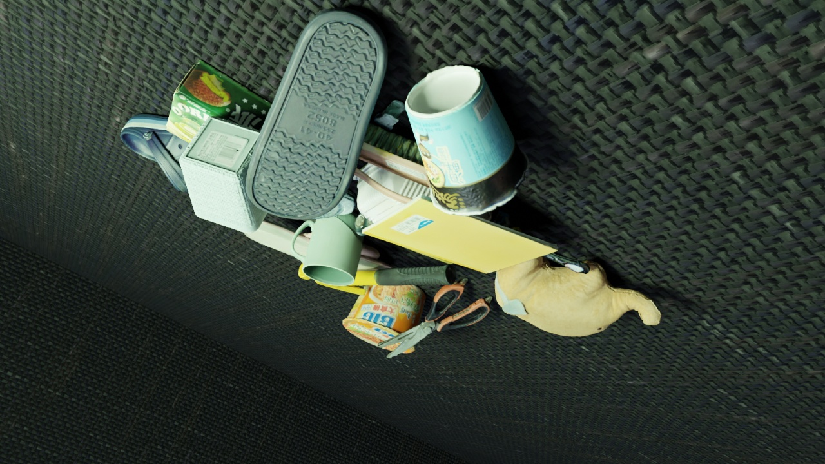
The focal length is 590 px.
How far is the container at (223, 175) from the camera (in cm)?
72.7
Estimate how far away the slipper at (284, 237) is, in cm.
104.8
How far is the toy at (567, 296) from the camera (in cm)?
83.8
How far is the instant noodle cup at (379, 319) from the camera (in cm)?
116.2
